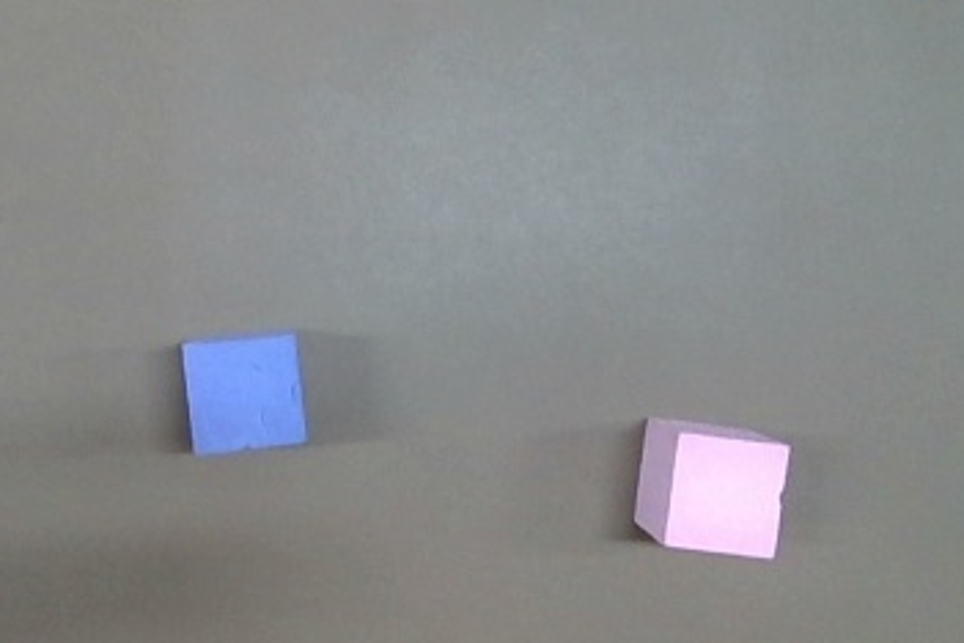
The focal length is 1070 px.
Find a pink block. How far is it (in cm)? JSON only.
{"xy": [718, 487], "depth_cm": 56.0}
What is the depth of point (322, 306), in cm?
61.0
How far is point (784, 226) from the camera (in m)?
0.603
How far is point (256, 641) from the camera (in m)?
0.629
